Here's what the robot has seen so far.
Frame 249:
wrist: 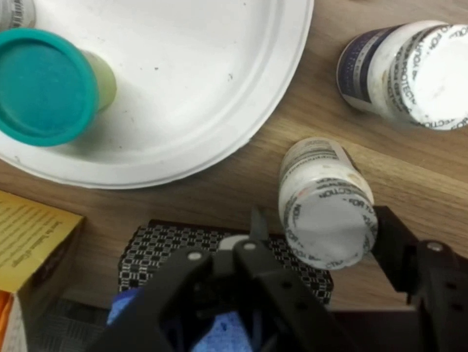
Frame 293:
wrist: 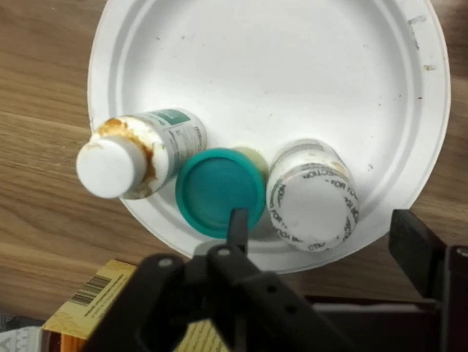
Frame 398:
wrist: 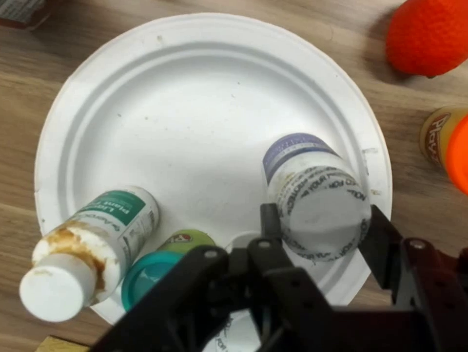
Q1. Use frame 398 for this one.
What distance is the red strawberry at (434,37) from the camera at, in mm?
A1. 167 mm

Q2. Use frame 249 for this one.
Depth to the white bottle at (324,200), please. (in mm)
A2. 142 mm

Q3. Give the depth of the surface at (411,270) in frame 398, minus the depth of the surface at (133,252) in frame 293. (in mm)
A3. -179 mm

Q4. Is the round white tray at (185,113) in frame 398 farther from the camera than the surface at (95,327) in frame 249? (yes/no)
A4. no

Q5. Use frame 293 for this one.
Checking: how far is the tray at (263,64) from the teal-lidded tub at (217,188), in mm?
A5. 87 mm

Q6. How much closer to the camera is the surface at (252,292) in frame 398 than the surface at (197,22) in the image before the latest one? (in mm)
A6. 111 mm

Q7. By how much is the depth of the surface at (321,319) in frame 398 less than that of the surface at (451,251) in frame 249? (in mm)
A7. 37 mm

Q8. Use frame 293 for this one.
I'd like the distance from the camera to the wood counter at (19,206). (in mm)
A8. 288 mm

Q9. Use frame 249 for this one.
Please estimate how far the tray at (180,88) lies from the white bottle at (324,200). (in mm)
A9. 118 mm

